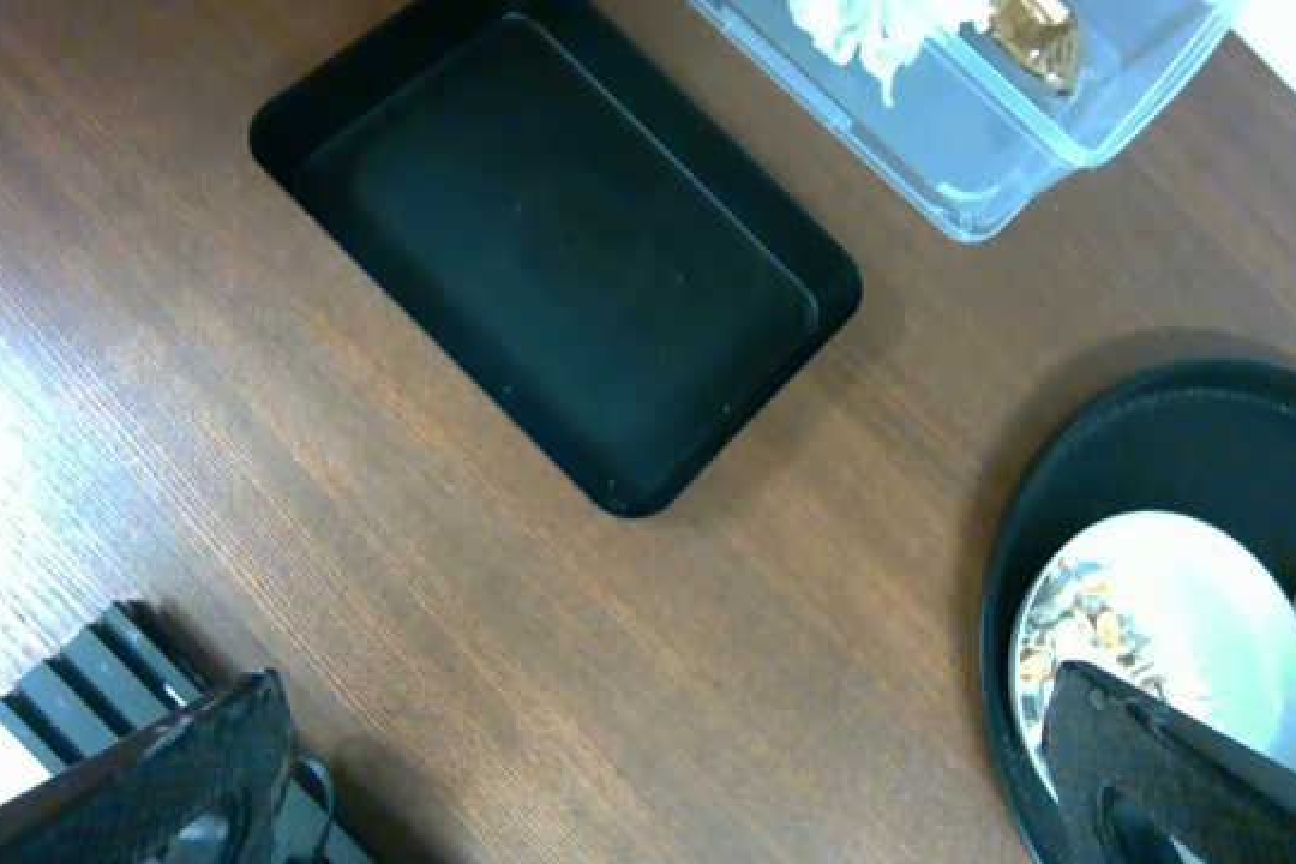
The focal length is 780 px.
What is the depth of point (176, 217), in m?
0.384
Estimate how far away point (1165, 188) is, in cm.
50.5
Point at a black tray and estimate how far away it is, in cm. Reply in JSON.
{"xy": [570, 226], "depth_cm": 42.1}
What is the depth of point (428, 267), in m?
0.402
